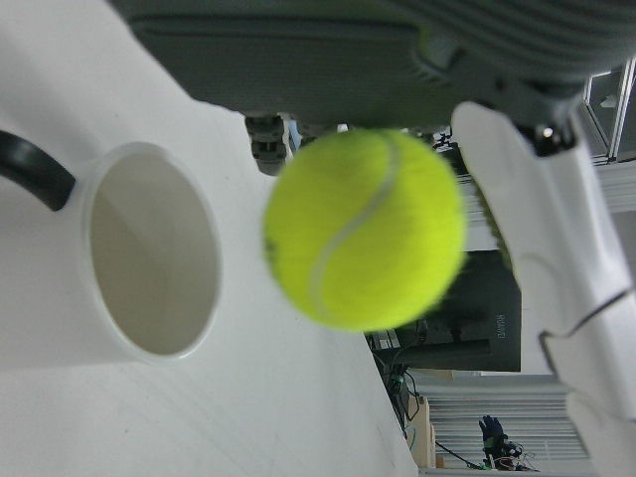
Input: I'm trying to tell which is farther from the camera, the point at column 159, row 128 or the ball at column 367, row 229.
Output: The point at column 159, row 128
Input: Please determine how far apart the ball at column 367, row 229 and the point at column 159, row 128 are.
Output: 29.1 centimeters
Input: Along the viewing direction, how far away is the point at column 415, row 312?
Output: 11.8 centimeters
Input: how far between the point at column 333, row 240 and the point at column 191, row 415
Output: 29.8 centimeters
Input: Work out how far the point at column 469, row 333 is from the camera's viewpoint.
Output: 117.5 centimeters
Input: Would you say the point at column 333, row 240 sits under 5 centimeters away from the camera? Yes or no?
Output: No
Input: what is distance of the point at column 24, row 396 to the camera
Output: 22.4 centimeters
